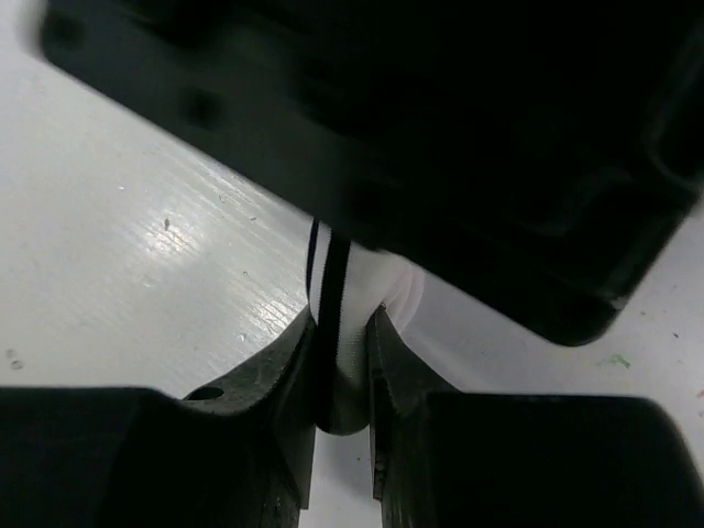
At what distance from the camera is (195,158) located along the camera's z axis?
0.529 feet

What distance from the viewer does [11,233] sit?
0.170 meters

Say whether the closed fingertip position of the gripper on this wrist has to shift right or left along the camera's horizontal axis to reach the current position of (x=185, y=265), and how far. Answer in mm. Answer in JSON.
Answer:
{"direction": "left", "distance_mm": 61}

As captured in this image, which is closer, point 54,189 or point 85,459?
point 85,459

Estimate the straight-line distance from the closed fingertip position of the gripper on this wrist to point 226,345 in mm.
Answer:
49

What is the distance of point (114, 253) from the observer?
0.166 m

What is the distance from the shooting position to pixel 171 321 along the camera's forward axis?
164mm

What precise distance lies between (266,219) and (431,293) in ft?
0.215

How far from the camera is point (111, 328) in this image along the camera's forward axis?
0.167m

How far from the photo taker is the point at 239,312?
0.528 ft

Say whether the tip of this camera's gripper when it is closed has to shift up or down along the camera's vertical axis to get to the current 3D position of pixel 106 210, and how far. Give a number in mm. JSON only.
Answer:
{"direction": "up", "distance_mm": 38}

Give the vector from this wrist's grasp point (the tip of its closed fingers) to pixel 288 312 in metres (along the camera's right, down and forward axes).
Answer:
(-0.021, 0.000, 0.010)

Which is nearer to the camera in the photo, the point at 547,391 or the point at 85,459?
the point at 85,459

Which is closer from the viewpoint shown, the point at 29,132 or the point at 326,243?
the point at 326,243

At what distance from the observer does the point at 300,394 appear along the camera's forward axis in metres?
0.076

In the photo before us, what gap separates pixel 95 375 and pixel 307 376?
12.7 centimetres

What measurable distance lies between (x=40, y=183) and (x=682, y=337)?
0.798 feet

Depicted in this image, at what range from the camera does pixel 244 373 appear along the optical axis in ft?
0.283

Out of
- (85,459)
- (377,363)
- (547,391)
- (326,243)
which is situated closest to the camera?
(85,459)

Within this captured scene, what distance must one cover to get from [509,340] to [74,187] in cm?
17.4

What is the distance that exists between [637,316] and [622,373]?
2.0 cm

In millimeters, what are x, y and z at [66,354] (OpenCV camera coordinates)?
(-116, 37, 169)

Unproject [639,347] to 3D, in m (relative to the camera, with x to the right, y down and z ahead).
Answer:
(0.095, 0.029, 0.147)

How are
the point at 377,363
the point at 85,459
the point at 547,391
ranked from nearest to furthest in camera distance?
the point at 85,459
the point at 377,363
the point at 547,391

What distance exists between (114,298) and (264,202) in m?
0.070

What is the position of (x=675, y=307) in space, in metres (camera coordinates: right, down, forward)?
(0.107, 0.015, 0.145)

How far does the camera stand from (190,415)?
0.108ft
